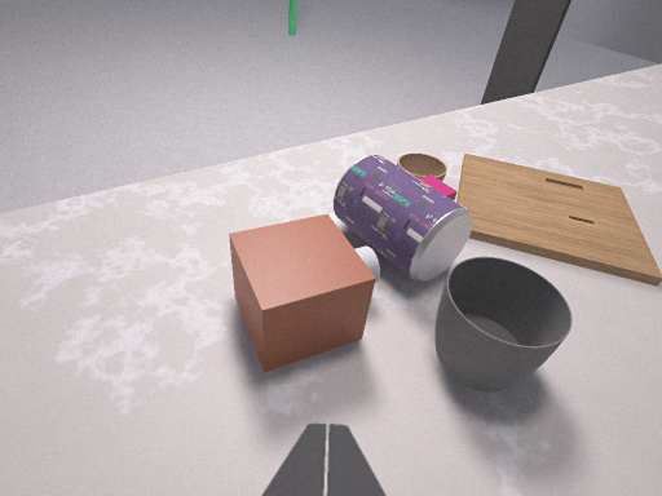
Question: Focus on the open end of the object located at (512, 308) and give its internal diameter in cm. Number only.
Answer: 7.7

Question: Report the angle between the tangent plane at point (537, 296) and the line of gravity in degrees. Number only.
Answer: 2

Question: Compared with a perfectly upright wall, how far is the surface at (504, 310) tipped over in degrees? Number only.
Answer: 11

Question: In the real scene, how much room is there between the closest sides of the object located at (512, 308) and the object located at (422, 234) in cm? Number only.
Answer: 3.2

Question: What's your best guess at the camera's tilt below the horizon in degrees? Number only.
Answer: 40

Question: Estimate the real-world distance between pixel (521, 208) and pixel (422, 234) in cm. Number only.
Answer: 19.8

